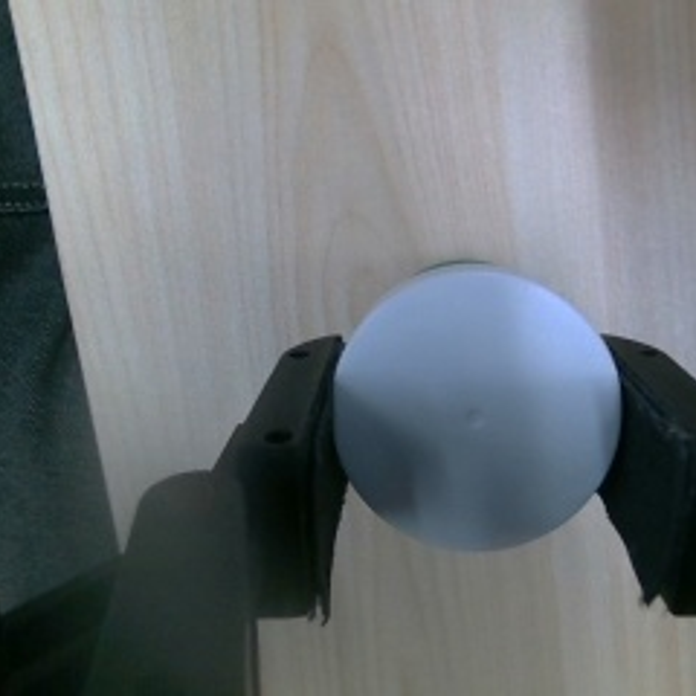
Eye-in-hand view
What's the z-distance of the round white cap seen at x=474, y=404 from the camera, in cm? 7.4 cm
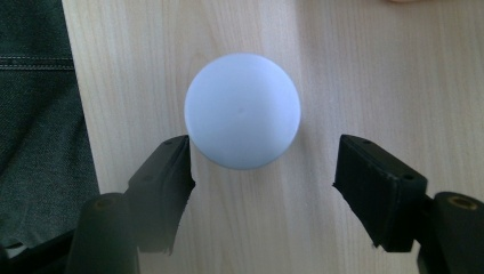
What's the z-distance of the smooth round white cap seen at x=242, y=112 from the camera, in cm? 8.4 cm
